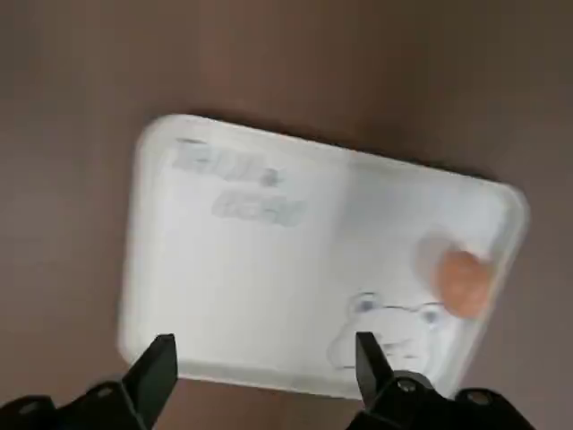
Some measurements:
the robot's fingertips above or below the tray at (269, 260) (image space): below
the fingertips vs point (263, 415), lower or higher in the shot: higher
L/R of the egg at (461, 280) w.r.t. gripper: right
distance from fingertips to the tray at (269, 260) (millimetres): 136
